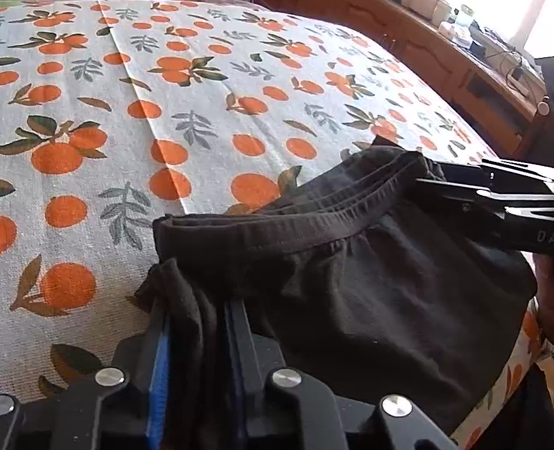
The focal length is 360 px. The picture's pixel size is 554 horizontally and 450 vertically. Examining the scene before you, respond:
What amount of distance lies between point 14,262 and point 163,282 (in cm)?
6.0

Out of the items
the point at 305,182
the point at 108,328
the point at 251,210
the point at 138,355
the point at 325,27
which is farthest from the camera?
the point at 325,27

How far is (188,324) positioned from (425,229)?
0.151m

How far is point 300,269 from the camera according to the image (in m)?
0.140

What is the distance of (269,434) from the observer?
64 mm

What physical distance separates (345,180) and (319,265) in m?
0.070

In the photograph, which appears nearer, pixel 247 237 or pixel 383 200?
pixel 247 237

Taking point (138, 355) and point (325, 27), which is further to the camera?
point (325, 27)

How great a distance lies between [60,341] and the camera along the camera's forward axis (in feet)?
0.326

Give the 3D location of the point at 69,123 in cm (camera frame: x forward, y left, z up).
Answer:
(16.6, 10.9, 5.6)

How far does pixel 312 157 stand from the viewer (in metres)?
0.218

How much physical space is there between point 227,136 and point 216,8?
266 mm

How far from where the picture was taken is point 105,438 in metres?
0.057

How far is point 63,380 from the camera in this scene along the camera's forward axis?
92mm

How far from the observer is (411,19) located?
129.4cm

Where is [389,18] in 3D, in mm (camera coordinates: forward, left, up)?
(1374, -549, 896)

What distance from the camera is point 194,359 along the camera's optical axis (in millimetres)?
100
